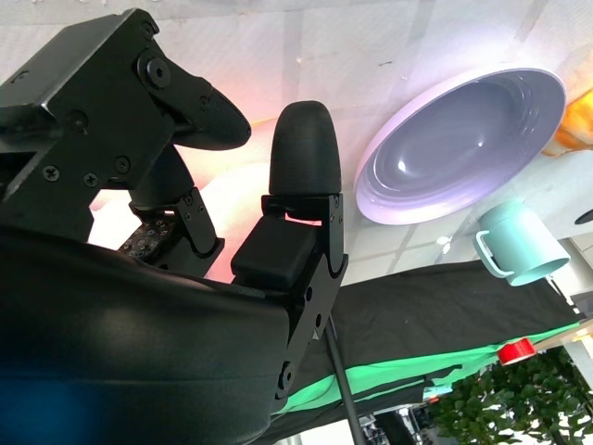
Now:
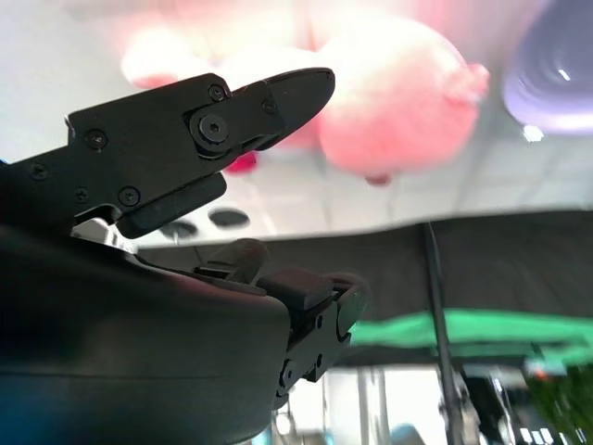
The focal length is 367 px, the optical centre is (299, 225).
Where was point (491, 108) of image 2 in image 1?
[351, 208]
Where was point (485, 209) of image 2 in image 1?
[363, 279]
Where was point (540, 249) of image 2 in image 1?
[414, 294]
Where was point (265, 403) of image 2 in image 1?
on the gripper
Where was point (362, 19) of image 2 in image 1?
[231, 157]
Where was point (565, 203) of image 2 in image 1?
[423, 264]
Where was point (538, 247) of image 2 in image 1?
[412, 292]
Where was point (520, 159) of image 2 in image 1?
[382, 240]
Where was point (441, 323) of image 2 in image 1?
[344, 381]
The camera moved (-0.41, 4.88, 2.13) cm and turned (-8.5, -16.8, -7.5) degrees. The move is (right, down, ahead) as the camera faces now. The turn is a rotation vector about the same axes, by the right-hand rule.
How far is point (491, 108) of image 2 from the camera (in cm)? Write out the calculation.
Same point in image 1: (351, 208)
Lens distortion: small
With the camera's turn undone = (351, 208) rotated by (8.5, 16.8, 7.5) degrees = (477, 164)
Shift in y = 164 − 108 = 56 px
Pixels from centre = 164 − 225 = -61 px
Depth = (focal length × move down − pixels from centre × move ahead) / shift = (367 × 4.88 − (-61) × 2.13) / 56 = (1790.96 − (-129.93)) / 56 = 1920.89 / 56 = 34.3 cm
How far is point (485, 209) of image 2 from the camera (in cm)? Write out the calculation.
Same point in image 1: (363, 279)
Lens distortion: small
With the camera's turn undone = (363, 279) rotated by (8.5, 16.8, 7.5) degrees = (477, 243)
Shift in y = 243 − 209 = 34 px
Pixels from centre = 243 − 225 = 18 px
Depth = (focal length × move down − pixels from centre × move ahead) / shift = (367 × 4.88 − 18 × 2.13) / 34 = (1790.96 − 38.34) / 34 = 1752.62 / 34 = 51.5 cm
